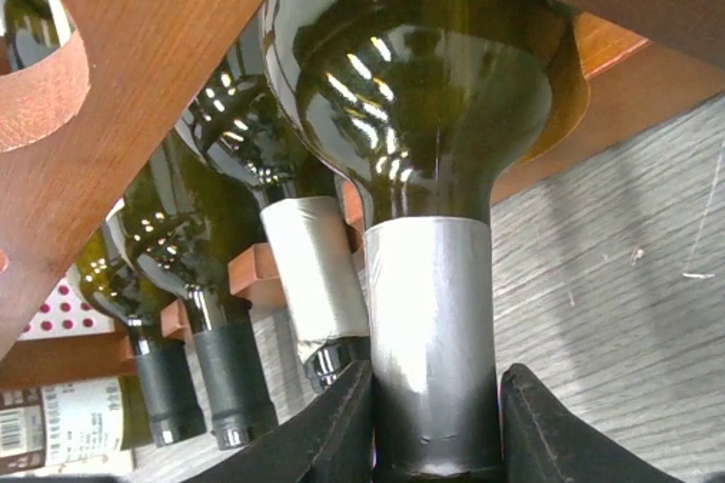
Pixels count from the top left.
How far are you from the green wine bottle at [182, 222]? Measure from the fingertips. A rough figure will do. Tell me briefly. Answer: The green wine bottle at [182, 222] is located 19 centimeters from the end effector's fingertips.
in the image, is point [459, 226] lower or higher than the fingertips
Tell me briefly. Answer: Point [459, 226] is higher in the image.
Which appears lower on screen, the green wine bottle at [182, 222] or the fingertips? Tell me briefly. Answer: The fingertips are lower in the camera image.
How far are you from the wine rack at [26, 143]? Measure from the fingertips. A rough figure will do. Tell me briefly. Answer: The wine rack at [26, 143] is located 10 centimeters from the end effector's fingertips.
